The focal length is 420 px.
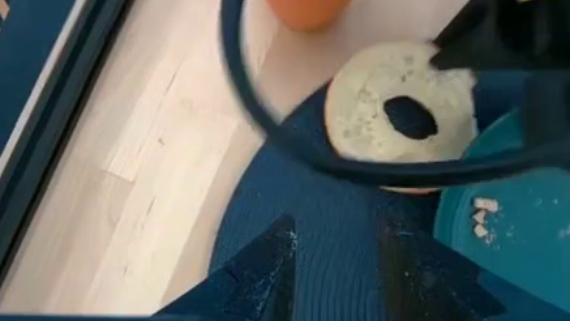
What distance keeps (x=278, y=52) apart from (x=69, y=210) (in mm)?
176

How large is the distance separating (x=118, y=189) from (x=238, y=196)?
80mm

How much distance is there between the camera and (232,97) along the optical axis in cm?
29.0

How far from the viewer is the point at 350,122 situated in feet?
0.91

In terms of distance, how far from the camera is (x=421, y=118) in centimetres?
28.3

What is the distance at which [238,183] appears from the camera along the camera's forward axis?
285 mm

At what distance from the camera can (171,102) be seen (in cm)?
28.9

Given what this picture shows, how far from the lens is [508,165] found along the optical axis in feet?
0.42

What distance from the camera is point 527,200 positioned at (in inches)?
10.96

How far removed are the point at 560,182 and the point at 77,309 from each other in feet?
1.09

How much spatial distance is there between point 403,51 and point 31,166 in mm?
255

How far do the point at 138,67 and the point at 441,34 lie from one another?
0.20m

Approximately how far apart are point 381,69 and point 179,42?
0.459 ft

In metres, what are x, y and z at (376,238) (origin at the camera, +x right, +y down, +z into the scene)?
(0.061, 0.051, 0.280)

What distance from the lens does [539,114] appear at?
0.543 feet

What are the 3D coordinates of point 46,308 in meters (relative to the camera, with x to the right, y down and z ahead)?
(-0.155, 0.096, 0.277)

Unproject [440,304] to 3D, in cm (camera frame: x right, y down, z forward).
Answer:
(2.6, 2.4, 6.9)

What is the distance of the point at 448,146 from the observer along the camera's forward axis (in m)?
0.28
